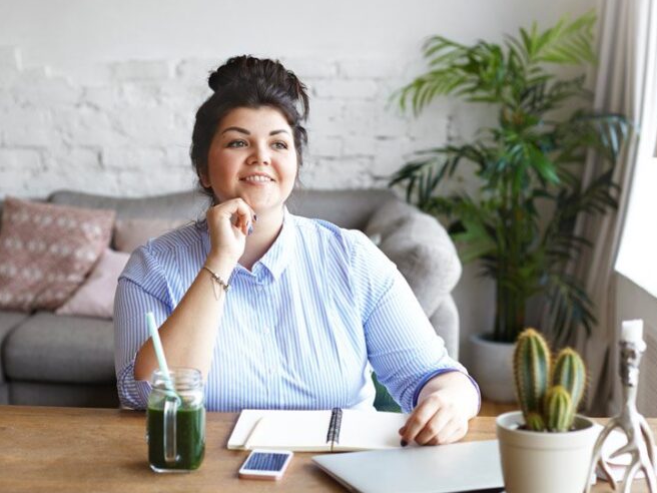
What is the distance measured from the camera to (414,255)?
2.99m

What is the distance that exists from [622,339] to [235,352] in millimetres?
766

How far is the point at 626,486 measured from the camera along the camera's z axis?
1176 mm

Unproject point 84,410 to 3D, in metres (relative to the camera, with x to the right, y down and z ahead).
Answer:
(-0.39, 0.26, 1.59)

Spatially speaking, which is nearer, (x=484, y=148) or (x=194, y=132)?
(x=194, y=132)

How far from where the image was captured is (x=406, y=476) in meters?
1.28

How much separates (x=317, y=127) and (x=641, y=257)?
147cm

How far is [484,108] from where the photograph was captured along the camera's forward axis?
4.19 metres

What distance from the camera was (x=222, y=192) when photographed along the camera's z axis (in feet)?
5.83

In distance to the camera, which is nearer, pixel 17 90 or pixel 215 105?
pixel 215 105

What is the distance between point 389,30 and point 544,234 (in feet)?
3.58

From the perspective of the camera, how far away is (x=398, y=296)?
1.80 metres

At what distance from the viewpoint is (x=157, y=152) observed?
14.3ft

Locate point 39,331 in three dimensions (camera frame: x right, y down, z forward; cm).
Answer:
(-101, 30, 347)

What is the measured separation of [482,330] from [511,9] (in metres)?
1.39

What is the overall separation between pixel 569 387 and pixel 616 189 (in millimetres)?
2773

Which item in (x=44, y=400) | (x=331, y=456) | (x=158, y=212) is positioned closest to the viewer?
(x=331, y=456)

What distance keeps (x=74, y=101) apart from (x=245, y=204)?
2.82 meters

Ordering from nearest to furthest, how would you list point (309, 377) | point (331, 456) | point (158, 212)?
point (331, 456)
point (309, 377)
point (158, 212)

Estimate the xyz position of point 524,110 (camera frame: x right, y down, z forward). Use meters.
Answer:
(0.82, -0.57, 4.09)

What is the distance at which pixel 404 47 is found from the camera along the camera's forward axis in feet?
13.9

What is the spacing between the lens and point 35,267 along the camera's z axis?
12.7ft

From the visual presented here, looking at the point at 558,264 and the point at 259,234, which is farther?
the point at 558,264
